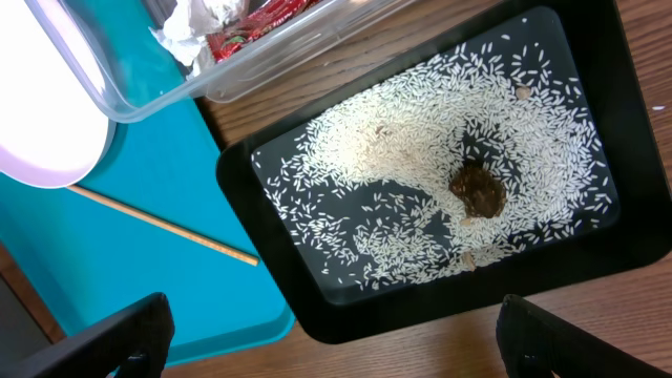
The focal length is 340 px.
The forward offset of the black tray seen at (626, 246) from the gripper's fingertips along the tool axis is 13.3 centimeters.
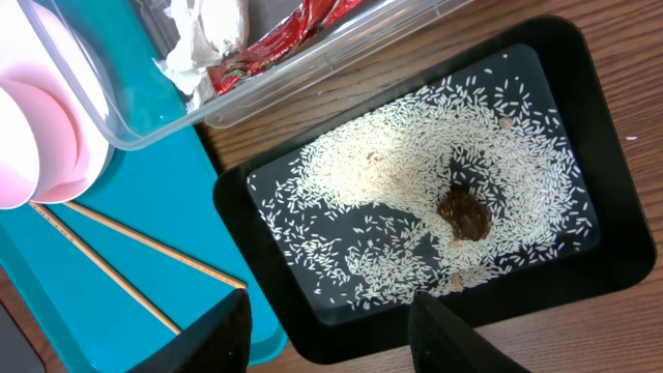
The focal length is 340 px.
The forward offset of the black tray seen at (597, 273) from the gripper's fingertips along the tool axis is 13.0 centimeters.
